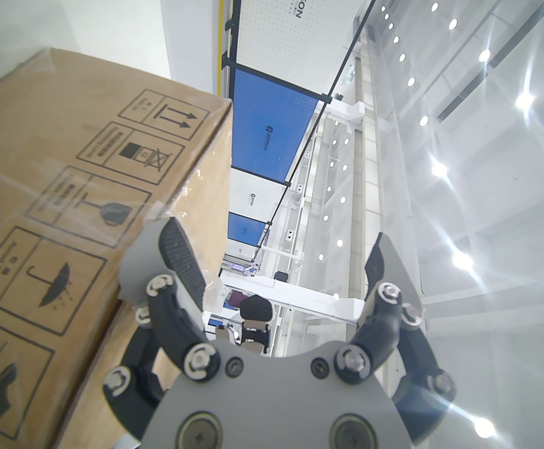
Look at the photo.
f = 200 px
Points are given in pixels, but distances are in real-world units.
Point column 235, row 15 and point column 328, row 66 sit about 0.92 m from each other.
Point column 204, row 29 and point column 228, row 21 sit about 0.43 m from each other.
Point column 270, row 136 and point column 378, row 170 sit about 7.16 m from each other.
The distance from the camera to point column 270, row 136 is 2.55 m.
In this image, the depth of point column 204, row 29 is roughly 1.44 m.
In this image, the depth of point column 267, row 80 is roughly 2.02 m.
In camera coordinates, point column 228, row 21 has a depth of 1.69 m.
